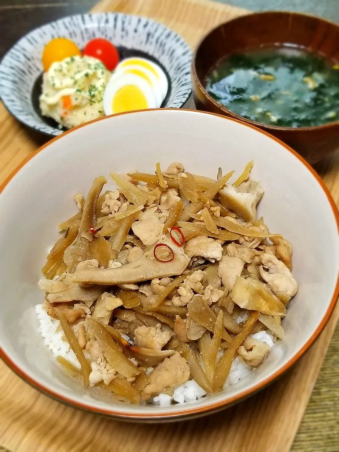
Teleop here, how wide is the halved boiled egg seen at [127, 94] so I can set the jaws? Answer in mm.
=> 37 millimeters
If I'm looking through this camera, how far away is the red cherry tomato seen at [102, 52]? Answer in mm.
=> 499 millimeters
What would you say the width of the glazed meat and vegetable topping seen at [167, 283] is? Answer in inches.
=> 4.8 inches
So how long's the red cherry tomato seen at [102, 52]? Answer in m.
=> 0.029 meters
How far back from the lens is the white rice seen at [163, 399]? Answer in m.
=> 0.306 meters
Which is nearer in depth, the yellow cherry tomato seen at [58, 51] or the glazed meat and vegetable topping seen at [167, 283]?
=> The glazed meat and vegetable topping
